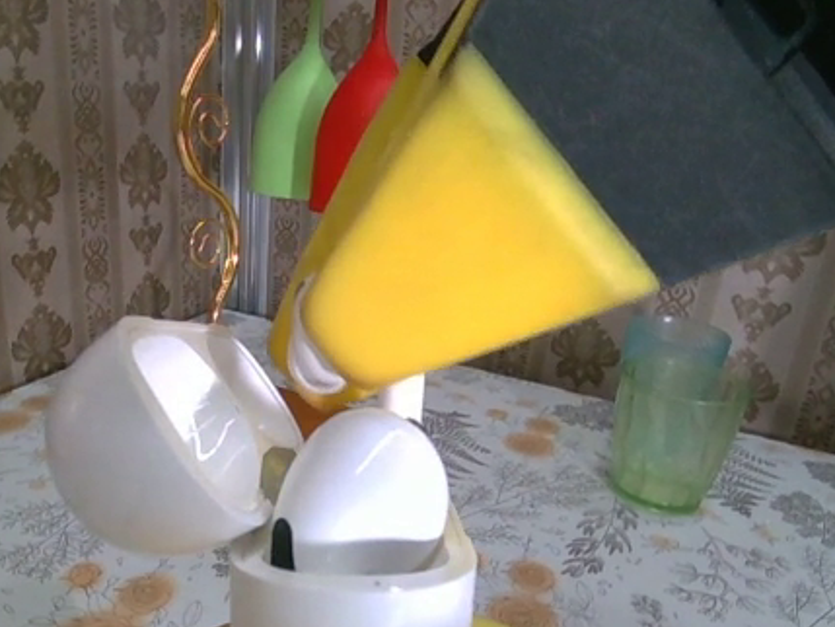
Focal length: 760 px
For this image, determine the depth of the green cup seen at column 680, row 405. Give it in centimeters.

Its depth is about 48.0 cm.

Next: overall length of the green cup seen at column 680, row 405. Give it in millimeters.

112 mm or so.

